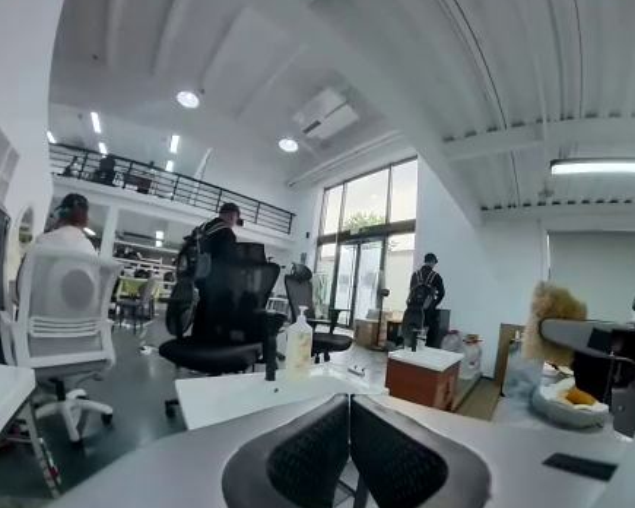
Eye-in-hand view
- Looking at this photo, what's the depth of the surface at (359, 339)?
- about 403 cm
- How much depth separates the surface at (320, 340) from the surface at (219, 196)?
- about 421 cm
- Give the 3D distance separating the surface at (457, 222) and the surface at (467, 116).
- about 236 cm
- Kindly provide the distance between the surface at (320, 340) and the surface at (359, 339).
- about 250 cm
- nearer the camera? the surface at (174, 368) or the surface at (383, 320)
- the surface at (174, 368)
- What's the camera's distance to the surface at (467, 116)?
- about 161 cm
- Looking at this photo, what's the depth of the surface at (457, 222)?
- about 353 cm
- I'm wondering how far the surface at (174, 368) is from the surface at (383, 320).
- about 341 cm
